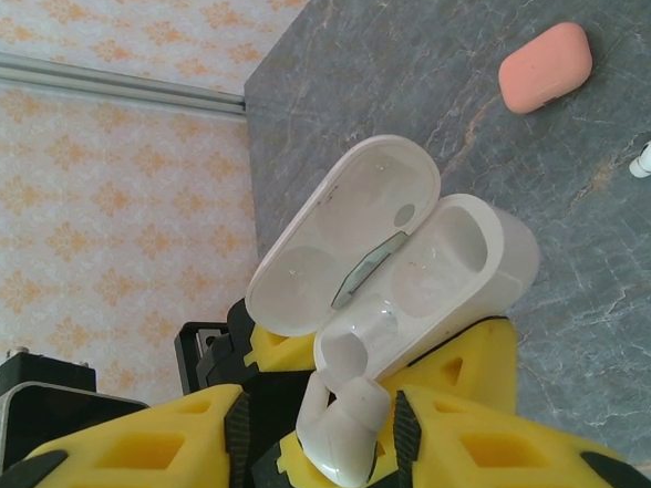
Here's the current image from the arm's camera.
Q1. What depth would a depth sensor at the camera report for the glossy white pebble-shaped charging case at <453, 256>? Round it.
A1. about 0.10 meters

Q2. Tell me the distance from the viewpoint to the small white stemmed earbud at <344, 442>. Round it.
A2. about 0.09 meters

Q3. what depth is the point at <99, 33> at
Round it.
A3. about 0.61 meters

Q4. Is the point at <176, 16> farther from the camera than the point at <212, 144>, or is it the other way around?
A4. the point at <212, 144>

Q5. Nearer to camera: the point at <412, 456>, or the point at <638, 279>?
A5. the point at <412, 456>

Q6. how about the point at <145, 431>, is it farther than 0.04 meters from the camera
A6. yep

